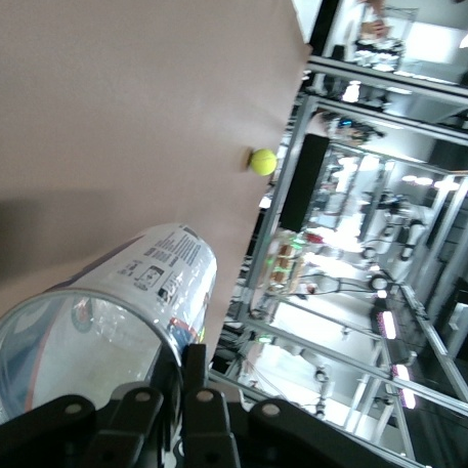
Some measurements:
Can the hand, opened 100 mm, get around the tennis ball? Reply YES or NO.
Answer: YES
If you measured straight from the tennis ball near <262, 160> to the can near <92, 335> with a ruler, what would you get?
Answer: 851 mm
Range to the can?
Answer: 208 mm
